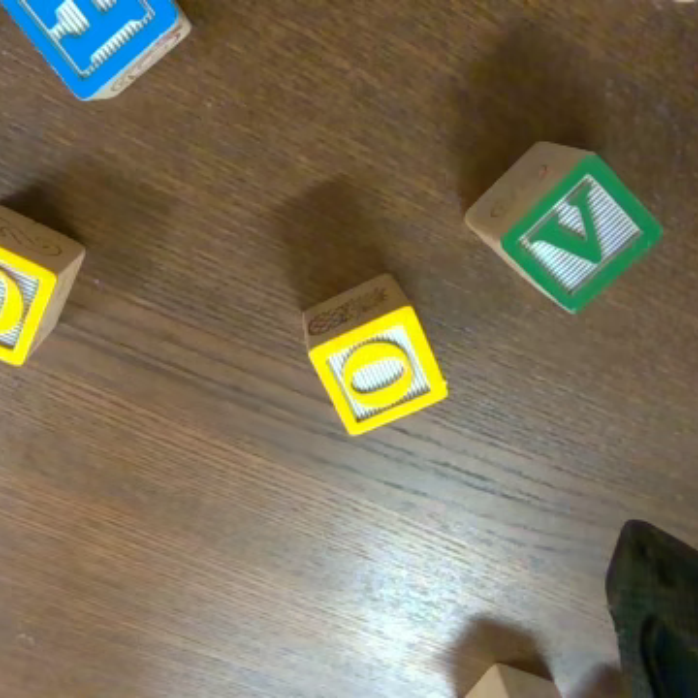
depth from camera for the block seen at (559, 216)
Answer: 15.4 cm
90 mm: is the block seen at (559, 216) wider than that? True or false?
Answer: false
